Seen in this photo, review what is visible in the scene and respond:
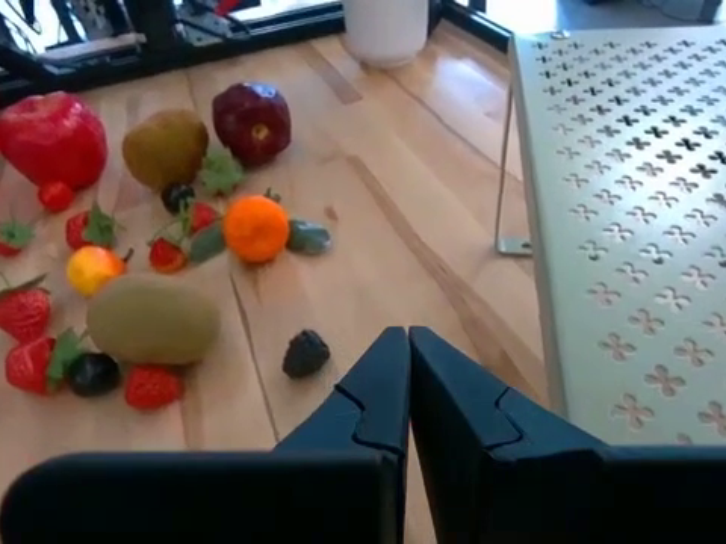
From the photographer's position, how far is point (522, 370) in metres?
0.26

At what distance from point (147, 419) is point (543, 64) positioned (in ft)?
0.86

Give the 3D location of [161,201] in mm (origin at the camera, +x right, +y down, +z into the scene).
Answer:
(-164, -57, 401)

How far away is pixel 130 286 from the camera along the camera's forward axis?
0.27 metres

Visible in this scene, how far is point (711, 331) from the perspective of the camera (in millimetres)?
118

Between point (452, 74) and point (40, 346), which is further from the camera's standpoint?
point (452, 74)

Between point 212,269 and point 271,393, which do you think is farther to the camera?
point 212,269

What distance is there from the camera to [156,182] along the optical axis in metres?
0.40

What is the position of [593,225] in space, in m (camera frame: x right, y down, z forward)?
(0.070, -0.014, 0.148)

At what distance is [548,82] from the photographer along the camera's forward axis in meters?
0.20

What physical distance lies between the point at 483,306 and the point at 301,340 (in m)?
0.11

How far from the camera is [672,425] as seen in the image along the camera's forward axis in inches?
4.18

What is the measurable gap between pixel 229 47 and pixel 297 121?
0.710 feet

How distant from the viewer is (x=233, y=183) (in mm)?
397

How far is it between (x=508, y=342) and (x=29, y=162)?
15.22 inches

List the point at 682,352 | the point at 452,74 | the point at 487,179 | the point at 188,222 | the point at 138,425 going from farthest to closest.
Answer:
1. the point at 452,74
2. the point at 487,179
3. the point at 188,222
4. the point at 138,425
5. the point at 682,352

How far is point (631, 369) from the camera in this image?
0.12 meters

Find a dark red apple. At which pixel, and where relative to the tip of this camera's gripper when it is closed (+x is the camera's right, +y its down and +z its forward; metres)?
(254,123), offset (-0.099, -0.138, 0.289)
